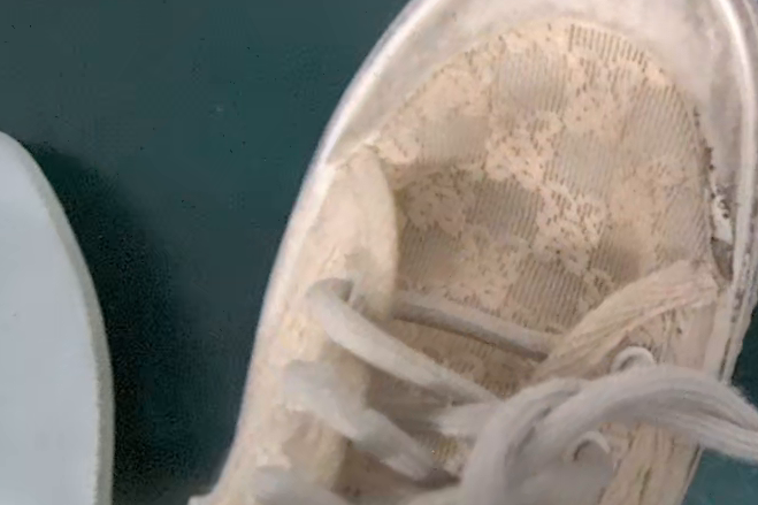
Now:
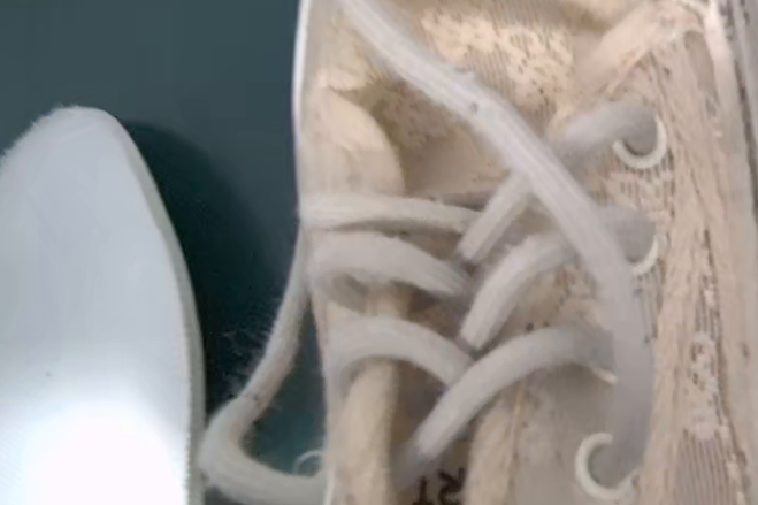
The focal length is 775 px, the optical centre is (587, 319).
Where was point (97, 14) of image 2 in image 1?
out of view
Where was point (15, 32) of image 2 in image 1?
out of view
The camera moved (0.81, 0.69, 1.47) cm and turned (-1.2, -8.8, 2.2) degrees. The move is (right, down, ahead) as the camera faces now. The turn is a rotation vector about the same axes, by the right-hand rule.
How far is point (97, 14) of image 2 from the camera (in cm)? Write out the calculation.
In image 1: out of view, so can't triangulate
Depth ≈ 22.3 cm
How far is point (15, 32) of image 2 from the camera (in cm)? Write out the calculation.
In image 1: out of view, so can't triangulate
Depth ≈ 23.2 cm
